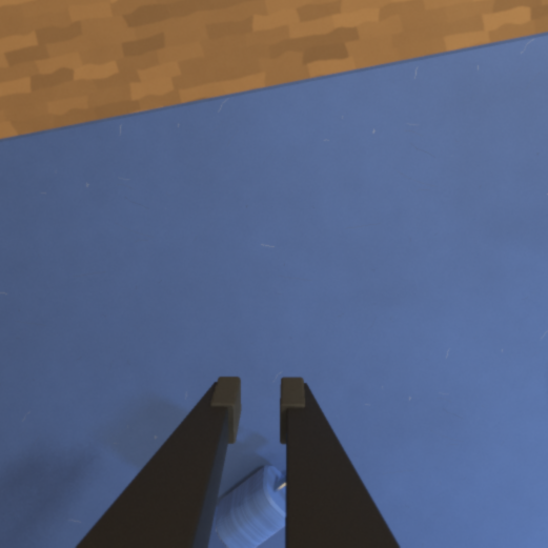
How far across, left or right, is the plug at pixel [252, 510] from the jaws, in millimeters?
Left: 13 mm
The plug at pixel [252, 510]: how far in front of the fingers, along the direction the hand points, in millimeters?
114 mm
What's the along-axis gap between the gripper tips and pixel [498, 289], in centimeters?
14.9 cm
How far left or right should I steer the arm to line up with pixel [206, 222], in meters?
Left: 0.041 m
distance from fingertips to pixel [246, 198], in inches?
6.2 in
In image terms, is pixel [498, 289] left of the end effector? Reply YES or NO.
NO
